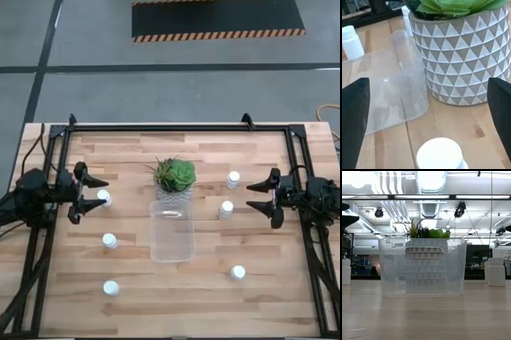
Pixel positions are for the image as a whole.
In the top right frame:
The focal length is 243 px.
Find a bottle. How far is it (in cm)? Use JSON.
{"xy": [440, 162], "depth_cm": 18.4}
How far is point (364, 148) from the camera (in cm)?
30.8
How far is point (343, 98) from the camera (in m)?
0.083
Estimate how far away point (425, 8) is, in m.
0.296
